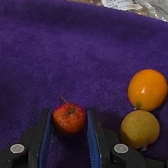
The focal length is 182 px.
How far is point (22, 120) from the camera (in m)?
0.137
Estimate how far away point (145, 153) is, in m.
0.109
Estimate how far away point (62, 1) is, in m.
0.191
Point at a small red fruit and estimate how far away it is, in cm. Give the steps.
Location: (68, 120)
Endpoints: (69, 102), (69, 135)
Size in pixels = 135 − 102 = 33 px
Physical size ≈ 2.1 cm
Depth = focal length × physical size / size in pixels = 182 × 2.1 / 33 = 11.6 cm
